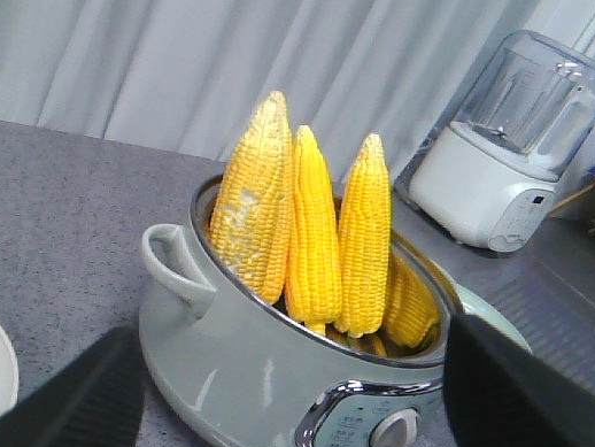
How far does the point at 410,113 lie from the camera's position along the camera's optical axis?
40.00 inches

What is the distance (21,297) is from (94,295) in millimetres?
59

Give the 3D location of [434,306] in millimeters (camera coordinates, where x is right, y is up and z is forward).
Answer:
(114, -69, 478)

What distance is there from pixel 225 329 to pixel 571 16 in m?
1.018

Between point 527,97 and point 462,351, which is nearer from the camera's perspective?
point 462,351

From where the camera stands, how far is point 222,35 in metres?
0.738

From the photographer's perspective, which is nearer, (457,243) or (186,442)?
(186,442)

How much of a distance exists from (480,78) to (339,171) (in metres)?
0.288

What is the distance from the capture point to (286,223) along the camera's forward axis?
0.473m

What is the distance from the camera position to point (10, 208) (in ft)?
1.790

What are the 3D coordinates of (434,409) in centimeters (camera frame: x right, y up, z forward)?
(9.8, -13.4, 41.4)

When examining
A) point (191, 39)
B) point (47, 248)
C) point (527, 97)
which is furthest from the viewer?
point (527, 97)

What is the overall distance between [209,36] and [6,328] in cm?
45.2

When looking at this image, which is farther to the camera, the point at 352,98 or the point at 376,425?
the point at 352,98

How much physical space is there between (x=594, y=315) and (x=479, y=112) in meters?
0.413

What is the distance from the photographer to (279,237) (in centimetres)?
46.7

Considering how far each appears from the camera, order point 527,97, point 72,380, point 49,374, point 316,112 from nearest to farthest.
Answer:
point 72,380 → point 49,374 → point 316,112 → point 527,97

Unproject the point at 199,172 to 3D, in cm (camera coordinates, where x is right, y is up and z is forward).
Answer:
(-13.8, 7.1, 79.6)

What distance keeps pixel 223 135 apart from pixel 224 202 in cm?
45.4

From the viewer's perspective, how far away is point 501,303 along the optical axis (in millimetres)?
882

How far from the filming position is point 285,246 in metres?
0.476

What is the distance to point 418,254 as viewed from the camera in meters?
0.524

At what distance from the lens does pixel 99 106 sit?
73.2 cm
